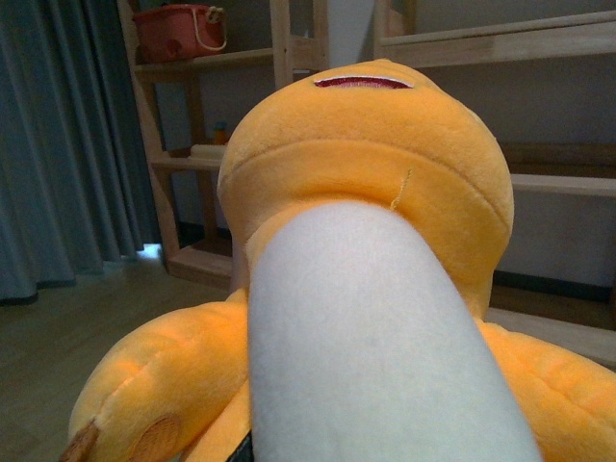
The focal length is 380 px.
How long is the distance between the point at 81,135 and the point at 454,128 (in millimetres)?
1474

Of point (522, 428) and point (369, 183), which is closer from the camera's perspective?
point (522, 428)

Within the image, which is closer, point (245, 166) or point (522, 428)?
point (522, 428)

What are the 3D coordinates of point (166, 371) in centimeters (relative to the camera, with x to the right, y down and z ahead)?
(-3.0, 2.9, 8.1)

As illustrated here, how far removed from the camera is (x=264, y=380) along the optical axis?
83 mm

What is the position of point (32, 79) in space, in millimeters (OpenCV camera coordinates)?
(-887, -501, 1218)

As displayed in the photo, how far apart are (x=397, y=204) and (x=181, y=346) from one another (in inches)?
2.47

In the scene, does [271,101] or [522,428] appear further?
[271,101]

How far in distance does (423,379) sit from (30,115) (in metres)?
1.462

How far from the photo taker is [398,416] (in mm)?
63

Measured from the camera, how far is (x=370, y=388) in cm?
6.7

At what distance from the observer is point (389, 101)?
0.342 ft

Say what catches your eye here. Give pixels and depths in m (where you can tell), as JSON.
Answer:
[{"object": "dark curtain", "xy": [57, 144]}, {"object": "plush animal", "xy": [366, 183], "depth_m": 0.100}]

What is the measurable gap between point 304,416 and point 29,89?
153.3 centimetres

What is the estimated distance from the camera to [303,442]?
0.068 metres

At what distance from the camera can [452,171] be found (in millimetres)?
100

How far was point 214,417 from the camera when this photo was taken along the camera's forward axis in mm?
88

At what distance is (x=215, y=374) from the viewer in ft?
0.286
